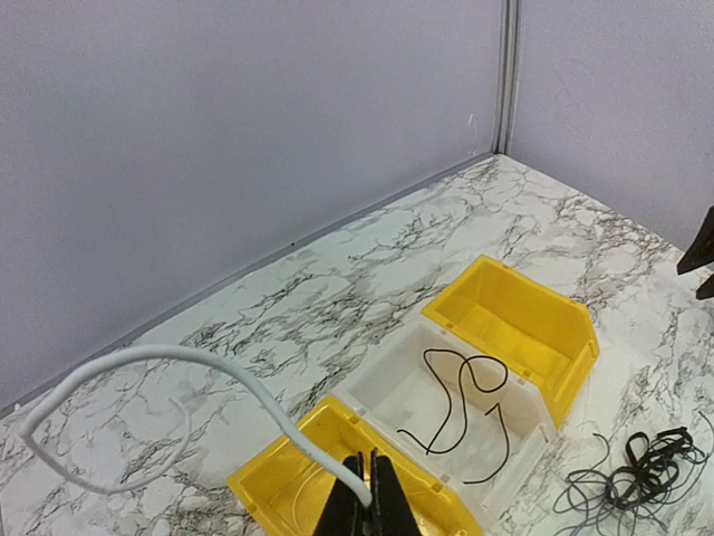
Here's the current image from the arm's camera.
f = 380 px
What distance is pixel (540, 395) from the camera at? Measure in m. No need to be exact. Depth: 0.30 metres.
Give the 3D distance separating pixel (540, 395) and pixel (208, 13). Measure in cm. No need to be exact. Around 54 centimetres, point to point.
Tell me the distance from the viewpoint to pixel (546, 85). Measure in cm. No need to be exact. Around 65 centimetres.
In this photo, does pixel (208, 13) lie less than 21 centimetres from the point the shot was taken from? No.
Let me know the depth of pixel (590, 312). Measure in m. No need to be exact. 0.45 metres or so.
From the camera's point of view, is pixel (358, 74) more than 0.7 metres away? No.
